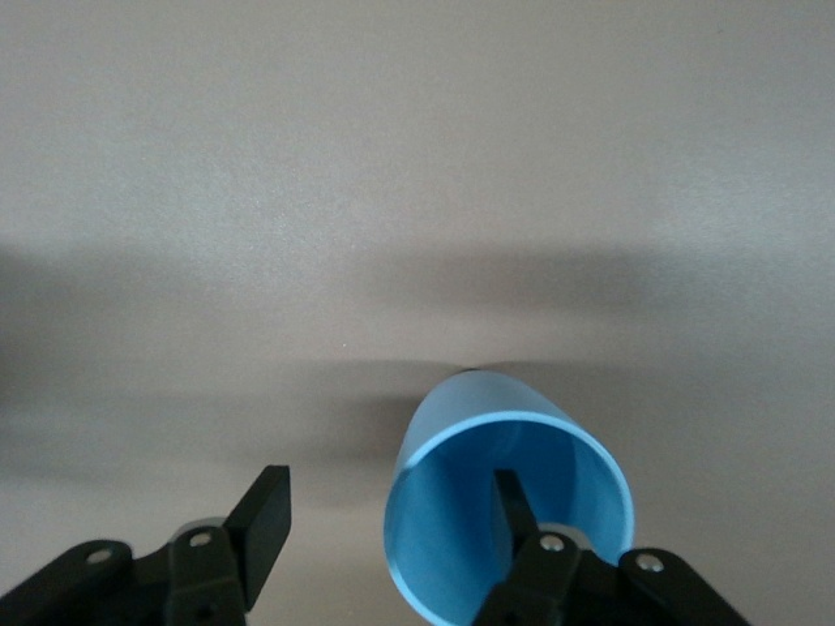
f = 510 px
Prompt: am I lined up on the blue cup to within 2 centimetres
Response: no

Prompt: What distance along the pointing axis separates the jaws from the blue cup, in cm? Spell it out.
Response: three centimetres

